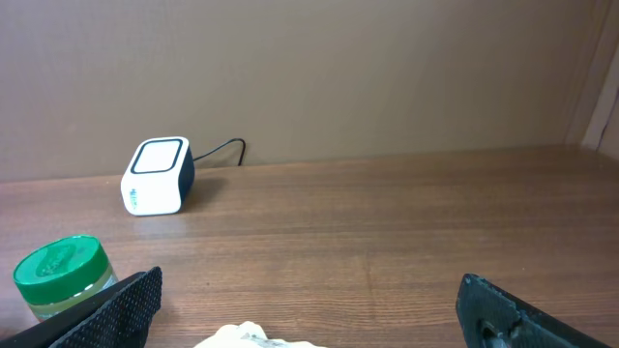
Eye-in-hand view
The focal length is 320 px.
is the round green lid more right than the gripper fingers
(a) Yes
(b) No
(b) No
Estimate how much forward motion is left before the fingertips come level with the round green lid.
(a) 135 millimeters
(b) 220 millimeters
(a) 135 millimeters
